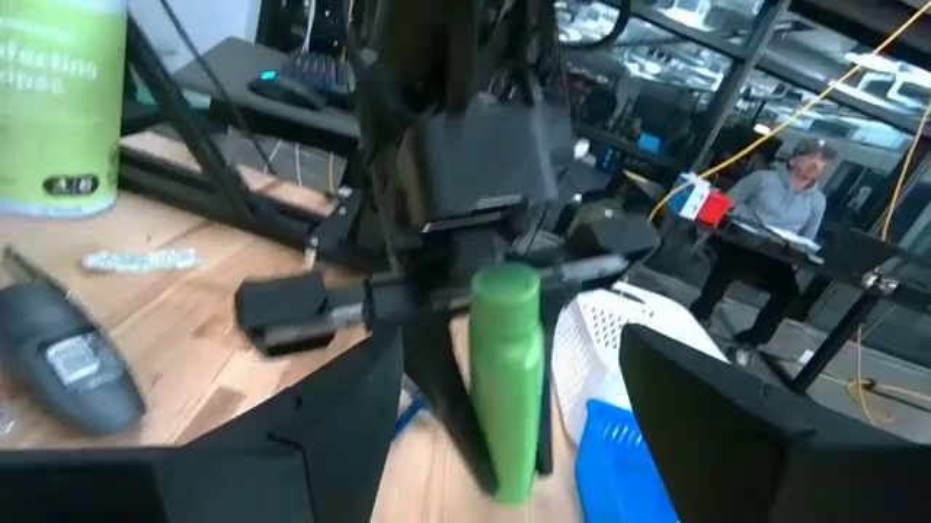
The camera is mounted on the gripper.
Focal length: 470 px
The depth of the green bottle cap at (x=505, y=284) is 15.3 centimetres.
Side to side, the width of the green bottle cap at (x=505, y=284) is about 2.1 centimetres.
